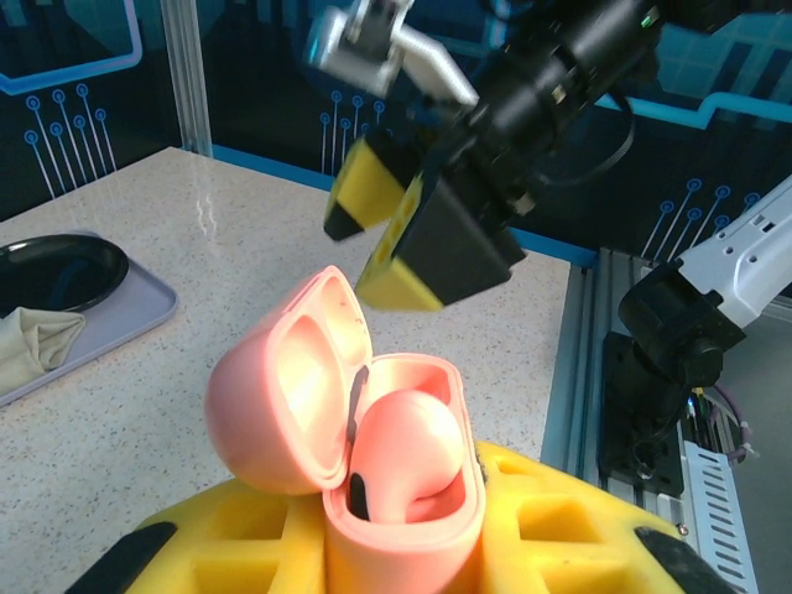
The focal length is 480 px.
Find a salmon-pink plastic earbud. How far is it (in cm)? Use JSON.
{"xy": [408, 451], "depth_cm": 6.9}
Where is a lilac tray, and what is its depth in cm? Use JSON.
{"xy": [144, 302], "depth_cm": 52.0}
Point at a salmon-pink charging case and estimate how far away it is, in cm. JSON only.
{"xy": [279, 396], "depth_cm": 6.1}
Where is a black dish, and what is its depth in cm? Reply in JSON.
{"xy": [51, 272], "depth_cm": 52.3}
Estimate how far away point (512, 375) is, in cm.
50.3
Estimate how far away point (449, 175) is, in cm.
19.9
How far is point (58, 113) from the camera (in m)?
0.65
